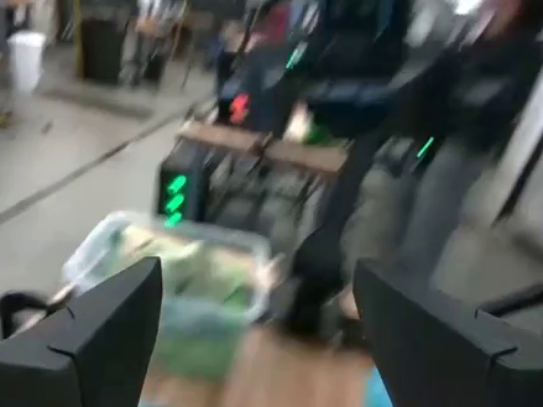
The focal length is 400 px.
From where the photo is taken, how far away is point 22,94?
461.8 cm

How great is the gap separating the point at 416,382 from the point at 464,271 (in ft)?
10.37

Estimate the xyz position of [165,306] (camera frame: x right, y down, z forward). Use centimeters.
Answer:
(-12.7, 12.2, 46.4)

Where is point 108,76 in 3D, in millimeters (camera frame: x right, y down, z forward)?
(-2280, -1781, 5376)

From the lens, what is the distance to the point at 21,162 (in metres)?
3.05

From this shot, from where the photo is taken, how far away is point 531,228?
3.43 m

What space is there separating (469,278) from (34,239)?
9.235ft

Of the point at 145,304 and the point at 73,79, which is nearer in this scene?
the point at 145,304

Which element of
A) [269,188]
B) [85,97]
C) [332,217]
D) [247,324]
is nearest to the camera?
[247,324]

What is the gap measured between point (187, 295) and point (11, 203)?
2568 millimetres

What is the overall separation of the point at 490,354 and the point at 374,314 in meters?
0.04

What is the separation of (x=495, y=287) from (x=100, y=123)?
3960 mm

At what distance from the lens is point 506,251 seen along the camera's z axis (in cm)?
338.2

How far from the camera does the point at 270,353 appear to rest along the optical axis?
633 millimetres

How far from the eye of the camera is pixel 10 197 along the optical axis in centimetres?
253.8

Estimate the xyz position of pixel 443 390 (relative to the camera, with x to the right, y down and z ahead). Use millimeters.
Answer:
(31, 34, 75)

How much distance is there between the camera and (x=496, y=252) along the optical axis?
10.888 ft

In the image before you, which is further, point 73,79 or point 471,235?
point 73,79

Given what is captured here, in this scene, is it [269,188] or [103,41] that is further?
[103,41]

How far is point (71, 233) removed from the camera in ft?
7.66

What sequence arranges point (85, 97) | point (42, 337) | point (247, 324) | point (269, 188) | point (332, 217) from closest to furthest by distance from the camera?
point (42, 337), point (247, 324), point (332, 217), point (269, 188), point (85, 97)

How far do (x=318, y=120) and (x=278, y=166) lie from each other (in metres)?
1.32

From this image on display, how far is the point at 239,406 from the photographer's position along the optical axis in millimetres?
531
